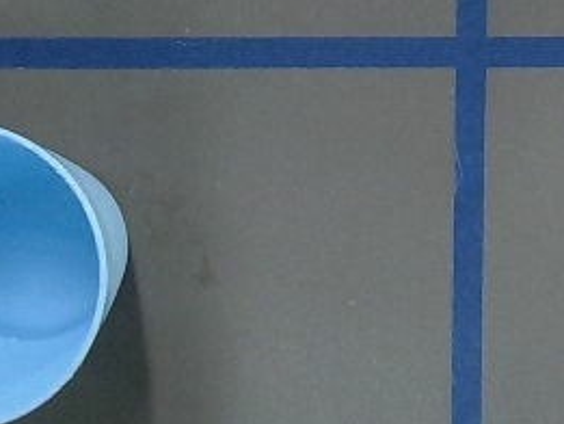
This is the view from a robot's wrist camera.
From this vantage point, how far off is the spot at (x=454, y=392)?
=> 33.3 centimetres.
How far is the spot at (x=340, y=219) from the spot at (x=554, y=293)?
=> 7.5 centimetres.
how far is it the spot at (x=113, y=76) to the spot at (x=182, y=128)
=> 2.8 centimetres.
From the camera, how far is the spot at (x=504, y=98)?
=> 32.4 centimetres.
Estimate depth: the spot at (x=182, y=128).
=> 32.8 centimetres.
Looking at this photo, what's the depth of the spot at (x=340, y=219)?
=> 32.9 centimetres.
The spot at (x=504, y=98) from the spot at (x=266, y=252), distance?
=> 9.3 centimetres.
